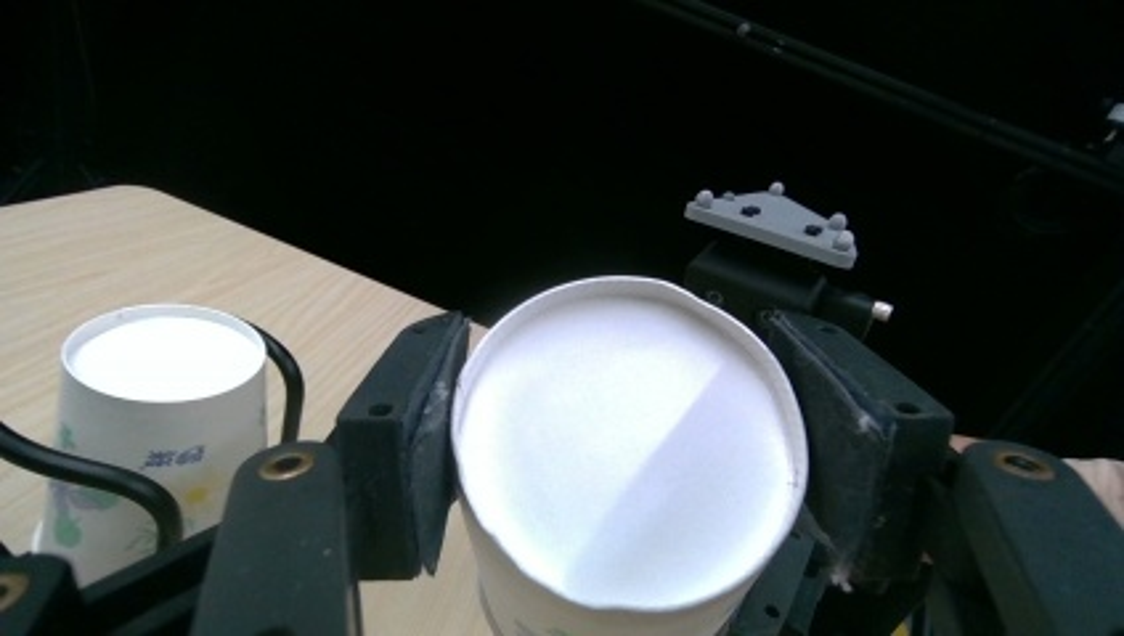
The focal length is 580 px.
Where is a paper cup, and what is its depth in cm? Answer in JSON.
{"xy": [629, 449], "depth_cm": 8.1}
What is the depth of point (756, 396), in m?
0.084
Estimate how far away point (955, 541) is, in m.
0.066
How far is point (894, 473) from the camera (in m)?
0.070
